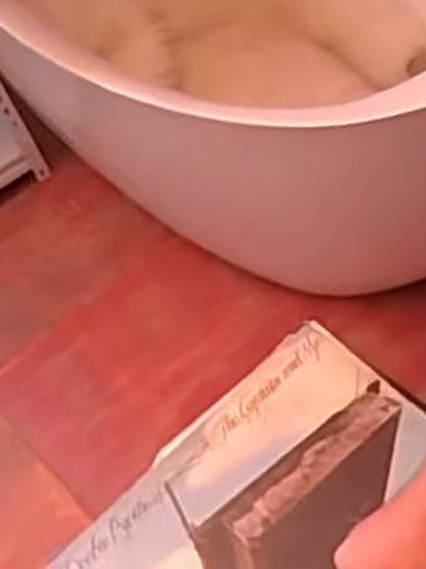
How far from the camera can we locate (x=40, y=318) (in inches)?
73.12

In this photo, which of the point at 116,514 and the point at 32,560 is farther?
the point at 32,560

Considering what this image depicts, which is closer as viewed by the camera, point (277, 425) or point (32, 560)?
point (277, 425)

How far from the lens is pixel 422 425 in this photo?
729 millimetres

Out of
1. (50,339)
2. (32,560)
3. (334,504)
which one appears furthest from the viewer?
(50,339)

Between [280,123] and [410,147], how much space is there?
18.1 centimetres

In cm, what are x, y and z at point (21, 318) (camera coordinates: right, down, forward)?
(-36.9, 6.6, 185.7)

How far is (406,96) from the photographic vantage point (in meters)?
1.20

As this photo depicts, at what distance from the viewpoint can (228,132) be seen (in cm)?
132.0

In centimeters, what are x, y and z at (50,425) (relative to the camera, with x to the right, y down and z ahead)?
(-29.4, 25.6, 173.7)

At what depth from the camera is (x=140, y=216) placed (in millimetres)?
1977

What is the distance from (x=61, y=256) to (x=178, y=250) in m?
0.23

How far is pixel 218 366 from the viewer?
1.77 m

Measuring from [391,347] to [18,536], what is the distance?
735mm

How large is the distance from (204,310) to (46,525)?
19.25 inches

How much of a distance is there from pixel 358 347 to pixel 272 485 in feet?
3.40

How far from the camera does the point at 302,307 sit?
5.791ft

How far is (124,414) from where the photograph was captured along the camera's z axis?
1.75 meters

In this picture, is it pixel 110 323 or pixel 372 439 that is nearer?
pixel 372 439

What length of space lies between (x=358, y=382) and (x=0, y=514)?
1048mm

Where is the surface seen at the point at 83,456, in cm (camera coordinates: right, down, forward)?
(-23.1, 31.0, 171.0)

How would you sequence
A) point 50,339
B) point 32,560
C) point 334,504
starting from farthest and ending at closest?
point 50,339 > point 32,560 > point 334,504

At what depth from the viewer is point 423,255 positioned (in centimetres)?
155.4
